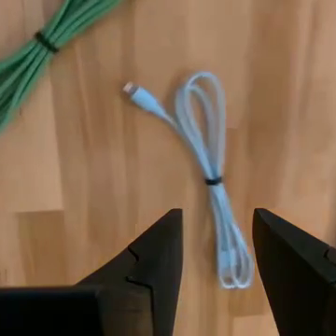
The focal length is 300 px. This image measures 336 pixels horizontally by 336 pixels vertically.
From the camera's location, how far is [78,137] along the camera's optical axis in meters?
0.214

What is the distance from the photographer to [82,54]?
0.199m

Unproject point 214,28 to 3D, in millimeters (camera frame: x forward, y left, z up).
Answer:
(202, -32, 94)

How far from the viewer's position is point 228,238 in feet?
0.786

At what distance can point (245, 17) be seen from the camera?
201 mm

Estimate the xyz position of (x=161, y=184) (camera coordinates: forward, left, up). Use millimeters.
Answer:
(230, 5, -12)

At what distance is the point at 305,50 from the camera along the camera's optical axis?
0.211 m

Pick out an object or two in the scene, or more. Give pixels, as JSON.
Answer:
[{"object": "thin looped light-blue cable", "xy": [210, 177]}]

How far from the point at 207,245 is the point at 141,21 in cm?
17.5

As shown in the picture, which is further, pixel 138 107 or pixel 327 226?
pixel 327 226

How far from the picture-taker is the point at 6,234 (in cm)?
22.9

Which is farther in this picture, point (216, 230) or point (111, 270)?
point (216, 230)

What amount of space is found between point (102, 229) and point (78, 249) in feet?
0.079

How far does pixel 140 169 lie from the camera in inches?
8.85

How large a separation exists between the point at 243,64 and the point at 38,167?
0.161 m

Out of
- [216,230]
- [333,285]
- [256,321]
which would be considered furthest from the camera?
[256,321]

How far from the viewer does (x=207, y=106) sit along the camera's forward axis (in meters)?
0.216

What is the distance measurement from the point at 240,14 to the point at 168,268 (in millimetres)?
187
